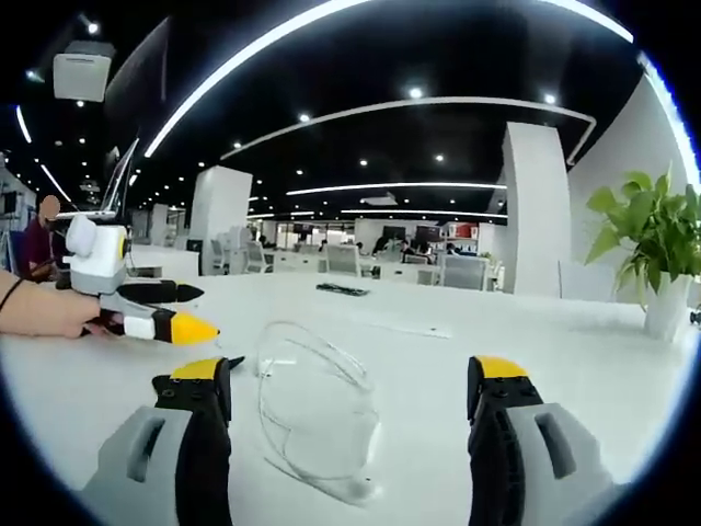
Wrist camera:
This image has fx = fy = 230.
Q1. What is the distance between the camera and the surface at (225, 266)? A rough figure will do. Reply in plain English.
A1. The range from the camera to the surface at (225, 266) is 3.8 m.

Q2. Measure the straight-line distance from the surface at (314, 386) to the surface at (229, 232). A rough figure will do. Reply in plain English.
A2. The surface at (314, 386) and the surface at (229, 232) are 4.3 m apart.

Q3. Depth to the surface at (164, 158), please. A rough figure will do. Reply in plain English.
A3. In camera coordinates, the surface at (164, 158) has a depth of 3.5 m.

